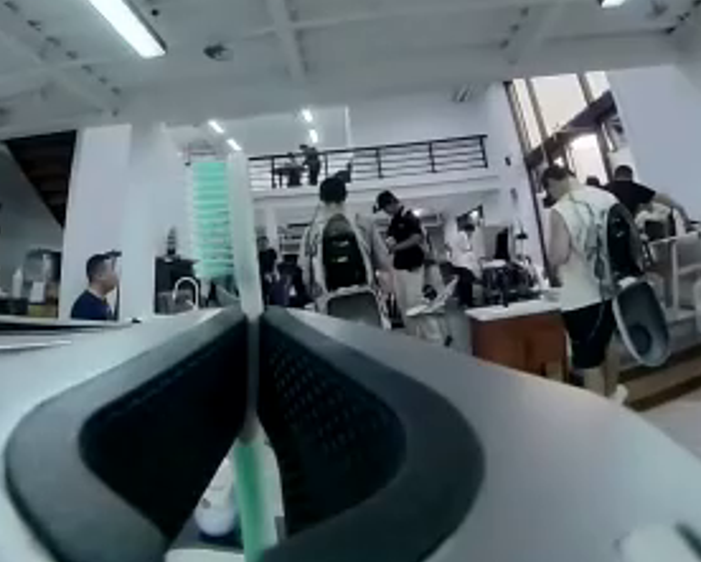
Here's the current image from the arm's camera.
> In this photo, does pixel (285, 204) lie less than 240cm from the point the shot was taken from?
nope
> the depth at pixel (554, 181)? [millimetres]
It's roughly 2188mm from the lens.
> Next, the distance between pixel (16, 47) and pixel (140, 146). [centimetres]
I get 155.2cm.
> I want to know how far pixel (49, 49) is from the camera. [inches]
Approximately 78.3in.
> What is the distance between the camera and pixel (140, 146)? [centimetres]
I'd say 320.3cm.
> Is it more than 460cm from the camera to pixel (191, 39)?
nope
